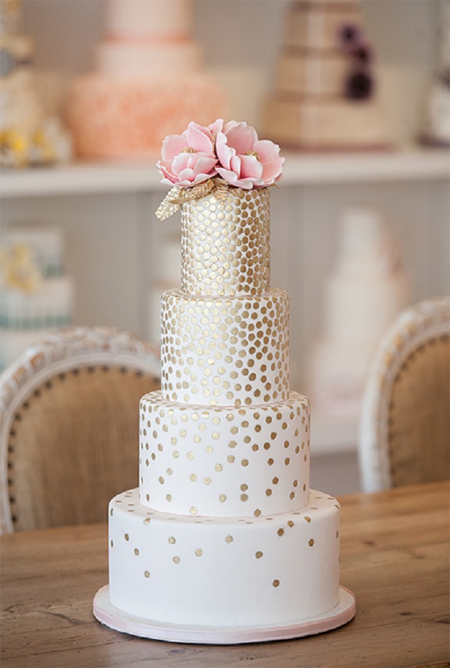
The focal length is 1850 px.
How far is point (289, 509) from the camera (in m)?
2.12
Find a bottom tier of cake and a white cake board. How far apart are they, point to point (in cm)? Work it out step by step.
Bottom tier of cake: pixel (224, 564), depth ~ 206.9 cm
White cake board: pixel (219, 633), depth ~ 204.9 cm
Difference in the image plane ~ 7.4 cm
Depth difference = 206.9 - 204.9 = 2.0 cm
Distance = sqrt(difference in the image plane**2 + depth difference**2) = sqrt(7.4**2 + 2.0**2) = 7.7 cm
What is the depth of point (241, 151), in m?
2.12
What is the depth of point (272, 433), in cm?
210.3
